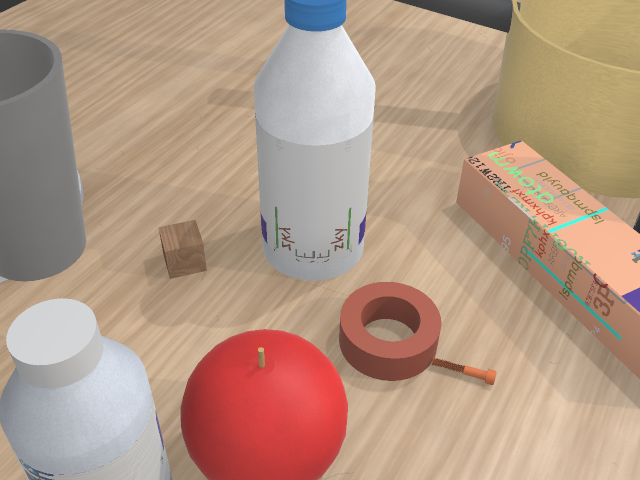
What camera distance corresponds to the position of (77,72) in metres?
0.611

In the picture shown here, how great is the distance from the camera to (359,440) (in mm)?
356

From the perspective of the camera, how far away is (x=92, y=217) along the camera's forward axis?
1.559 ft

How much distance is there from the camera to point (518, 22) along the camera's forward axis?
1.597ft

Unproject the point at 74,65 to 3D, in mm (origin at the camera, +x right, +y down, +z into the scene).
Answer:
(-210, -149, 620)

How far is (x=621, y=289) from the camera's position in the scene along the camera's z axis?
0.382 meters

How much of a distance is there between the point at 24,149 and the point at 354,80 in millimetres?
160

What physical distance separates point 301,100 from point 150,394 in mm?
159

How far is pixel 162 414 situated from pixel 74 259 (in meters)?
0.089

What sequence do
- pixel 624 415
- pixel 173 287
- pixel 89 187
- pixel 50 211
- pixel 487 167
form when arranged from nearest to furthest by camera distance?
pixel 50 211 → pixel 624 415 → pixel 173 287 → pixel 487 167 → pixel 89 187

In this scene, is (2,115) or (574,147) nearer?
(2,115)

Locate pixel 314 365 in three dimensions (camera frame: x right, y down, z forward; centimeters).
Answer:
(-0.2, 5.4, 31.1)

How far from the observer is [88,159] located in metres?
0.522

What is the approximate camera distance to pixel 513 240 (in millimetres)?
446

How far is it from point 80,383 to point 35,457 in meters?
0.033

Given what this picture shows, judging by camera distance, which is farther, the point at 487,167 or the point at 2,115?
the point at 487,167

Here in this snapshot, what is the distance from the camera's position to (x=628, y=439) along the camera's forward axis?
1.176 feet

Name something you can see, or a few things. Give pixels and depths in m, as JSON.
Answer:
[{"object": "bottle", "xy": [78, 400], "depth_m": 0.253}]
